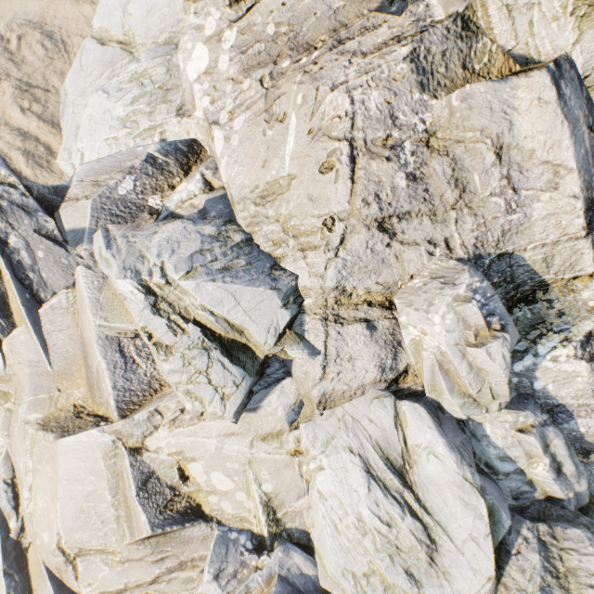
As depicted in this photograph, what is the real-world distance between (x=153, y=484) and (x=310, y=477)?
508 centimetres

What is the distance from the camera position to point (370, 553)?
26.2ft

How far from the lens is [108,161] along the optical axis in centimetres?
959

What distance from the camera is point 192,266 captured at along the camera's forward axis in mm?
7984

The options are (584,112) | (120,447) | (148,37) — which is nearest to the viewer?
(584,112)

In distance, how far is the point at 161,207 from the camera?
375 inches

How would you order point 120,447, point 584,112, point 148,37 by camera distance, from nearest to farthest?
point 584,112 < point 120,447 < point 148,37

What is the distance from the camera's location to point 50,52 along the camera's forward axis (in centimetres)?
1975

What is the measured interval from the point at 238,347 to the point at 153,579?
8830mm

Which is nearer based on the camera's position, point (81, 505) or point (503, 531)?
point (503, 531)

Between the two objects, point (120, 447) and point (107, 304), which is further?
point (120, 447)

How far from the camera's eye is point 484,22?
743 centimetres

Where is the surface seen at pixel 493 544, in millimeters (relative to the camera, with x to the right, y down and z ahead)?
(5161, 6503, 7809)

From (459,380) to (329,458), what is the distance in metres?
4.19

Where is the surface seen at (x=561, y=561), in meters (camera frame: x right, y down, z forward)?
(6.70, 6.72, 7.54)

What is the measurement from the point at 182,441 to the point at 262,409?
281cm

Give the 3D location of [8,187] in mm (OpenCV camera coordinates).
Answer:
(-8740, -3336, 9008)

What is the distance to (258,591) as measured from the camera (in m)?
9.33

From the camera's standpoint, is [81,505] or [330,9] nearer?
[330,9]

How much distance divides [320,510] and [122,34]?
21457 millimetres

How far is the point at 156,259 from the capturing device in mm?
8125

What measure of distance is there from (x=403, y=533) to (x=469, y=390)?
4193 mm

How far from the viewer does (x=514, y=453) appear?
828 cm
